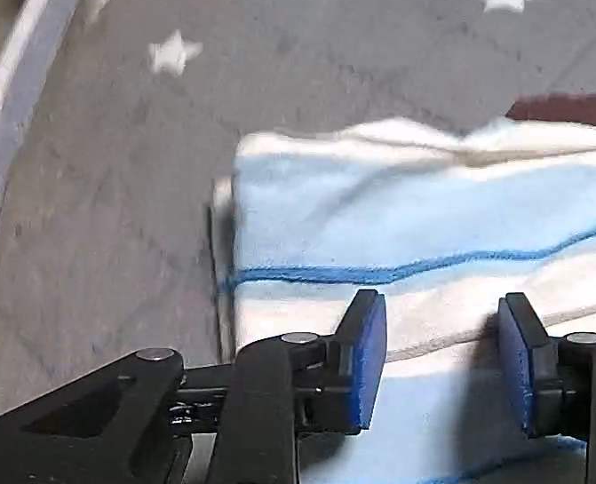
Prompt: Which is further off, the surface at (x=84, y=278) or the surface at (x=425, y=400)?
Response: The surface at (x=84, y=278)

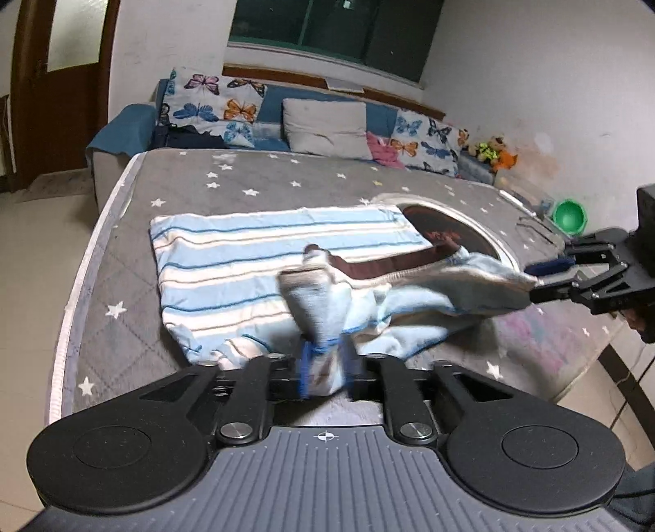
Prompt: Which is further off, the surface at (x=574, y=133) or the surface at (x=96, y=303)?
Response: The surface at (x=574, y=133)

